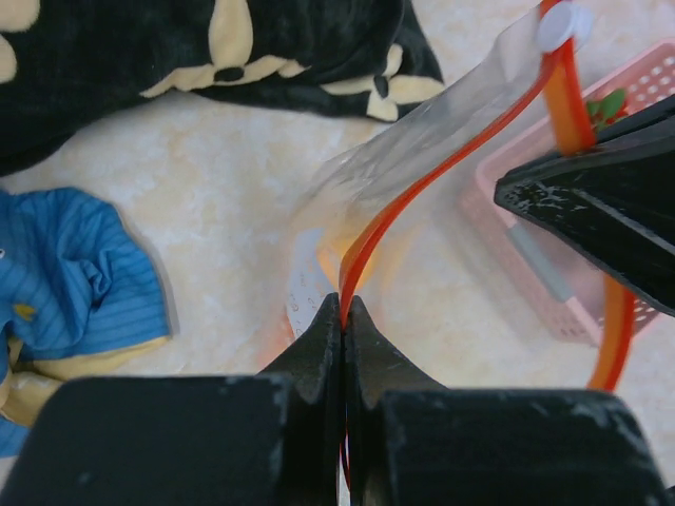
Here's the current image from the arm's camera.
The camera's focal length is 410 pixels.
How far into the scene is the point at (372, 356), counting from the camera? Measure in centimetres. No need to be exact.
~9 cm
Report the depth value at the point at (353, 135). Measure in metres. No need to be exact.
~0.46 m
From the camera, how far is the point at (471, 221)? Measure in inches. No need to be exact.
~18 in
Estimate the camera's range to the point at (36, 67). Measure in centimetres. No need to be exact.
~31 cm
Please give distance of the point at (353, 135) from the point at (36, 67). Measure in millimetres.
~286 mm
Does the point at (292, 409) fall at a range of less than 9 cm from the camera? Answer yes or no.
yes
